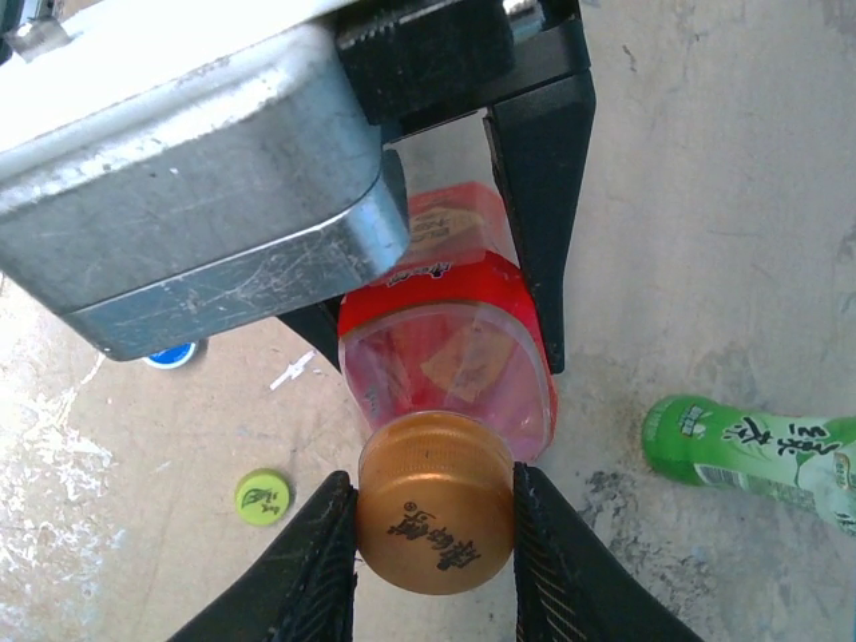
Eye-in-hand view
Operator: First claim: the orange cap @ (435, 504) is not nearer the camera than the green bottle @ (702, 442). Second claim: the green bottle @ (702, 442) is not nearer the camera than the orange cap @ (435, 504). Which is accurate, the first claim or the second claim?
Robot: the second claim
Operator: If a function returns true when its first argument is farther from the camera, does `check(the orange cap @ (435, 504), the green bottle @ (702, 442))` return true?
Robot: no
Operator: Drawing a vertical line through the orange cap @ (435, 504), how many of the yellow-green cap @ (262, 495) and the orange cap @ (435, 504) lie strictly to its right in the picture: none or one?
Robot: none
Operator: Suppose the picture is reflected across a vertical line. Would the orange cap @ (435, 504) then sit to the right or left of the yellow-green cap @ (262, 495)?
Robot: left
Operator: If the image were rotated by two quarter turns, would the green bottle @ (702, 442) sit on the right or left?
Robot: left
